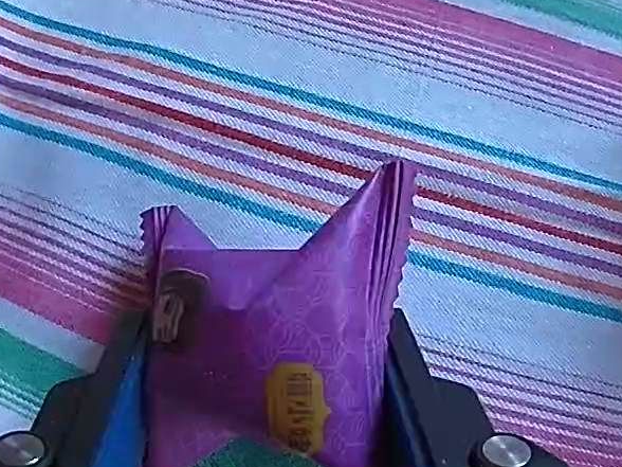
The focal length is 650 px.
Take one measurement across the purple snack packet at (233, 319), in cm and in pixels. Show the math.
Actual size ≈ 3.9 cm
Endpoints: (149, 311), (387, 334)
Size in pixels = sqrt((387 - 149)^2 + (334 - 311)^2) = 239 px
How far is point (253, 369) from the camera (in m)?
0.095
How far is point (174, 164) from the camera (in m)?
0.149
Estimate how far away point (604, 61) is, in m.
0.153
